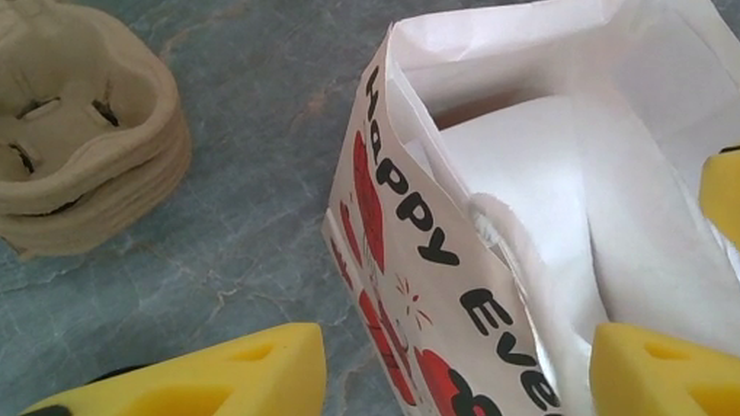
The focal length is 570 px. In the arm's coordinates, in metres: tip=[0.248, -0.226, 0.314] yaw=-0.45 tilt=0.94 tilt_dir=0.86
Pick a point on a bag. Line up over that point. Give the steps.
Bag: at (516, 137)
Spot straight below the gripper: (299, 392)
Offset right in the picture: about 0.083 m
Offset up in the picture: about 0.116 m
Picture right, in the arm's axes = (cos(yaw), sin(yaw)) = (cos(-0.45), sin(-0.45)) = (0.900, -0.435)
Picture up, in the arm's axes = (-sin(yaw), cos(yaw)) = (0.435, 0.900)
Move = offset right * picture right + offset up * picture up = 0.083 * (0.900, -0.435) + 0.116 * (0.435, 0.900) = (0.125, 0.068) m
New position = tip + move = (0.248, -0.226) + (0.125, 0.068) = (0.373, -0.158) m
Distance to move = sqrt(0.125^2 + 0.068^2) = 0.142 m
Lined up already (within 0.02 m)? 0.142 >= 0.02, so no
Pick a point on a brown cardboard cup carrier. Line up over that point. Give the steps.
Brown cardboard cup carrier: at (51, 86)
Spot straight below the gripper: (299, 392)
Offset right in the picture: about -0.156 m
Offset up in the picture: about 0.150 m
Picture right, in the arm's axes = (cos(yaw), sin(yaw)) = (cos(-0.45), sin(-0.45)) = (0.900, -0.435)
Picture up, in the arm's axes = (-sin(yaw), cos(yaw)) = (0.435, 0.900)
Move = offset right * picture right + offset up * picture up = -0.156 * (0.900, -0.435) + 0.150 * (0.435, 0.900) = (-0.075, 0.203) m
New position = tip + move = (0.248, -0.226) + (-0.075, 0.203) = (0.173, -0.023) m
Distance to move = sqrt((-0.075)^2 + 0.203^2) = 0.216 m
Lined up already (within 0.02 m)? 0.216 >= 0.02, so no
